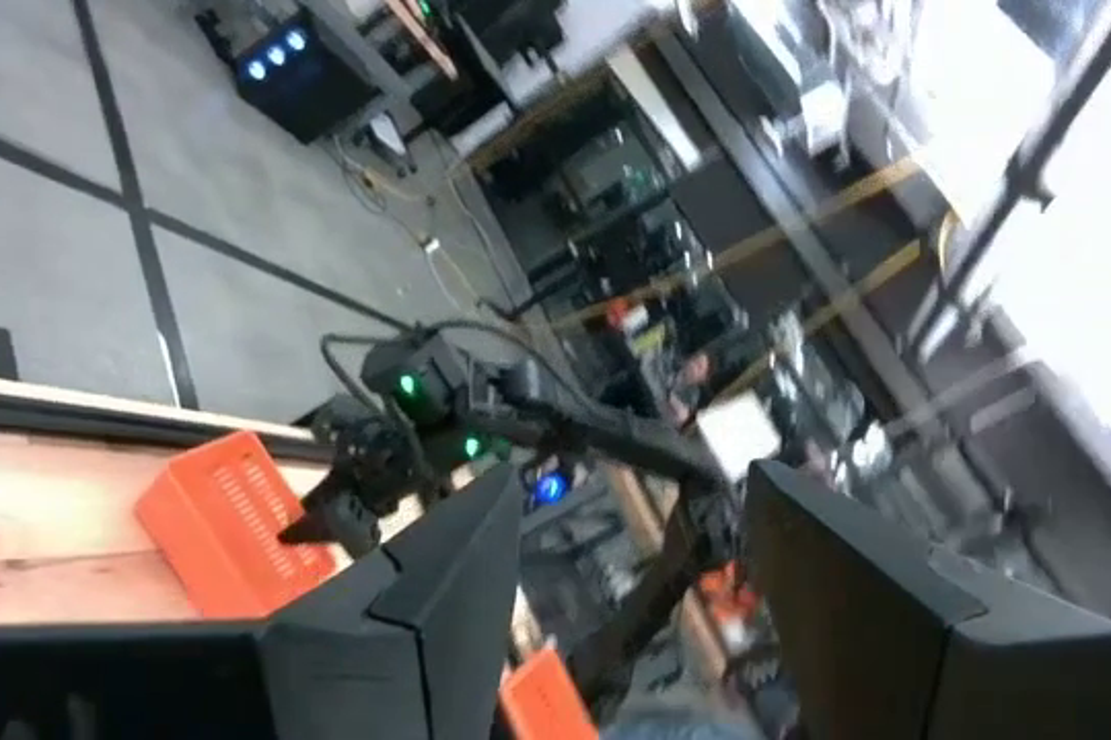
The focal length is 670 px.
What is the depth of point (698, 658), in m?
2.121
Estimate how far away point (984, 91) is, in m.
3.394
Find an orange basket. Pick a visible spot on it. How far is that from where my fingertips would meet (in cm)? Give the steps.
Where the fingertips would meet: pixel (634, 493), depth ≈ 11.0 cm
Orange basket: pixel (217, 506), depth ≈ 57.4 cm
Forward = object depth - fingertip depth = 57.4 - 11.0 = 46.4 cm
Right of the fingertips ≈ -31.8 cm
Down from the fingertips ≈ 9.4 cm
Distance = √(forward² + right² + down²) = √(46.4² + (-31.8)² + 9.4²) = 57.0 cm
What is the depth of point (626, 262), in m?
4.872
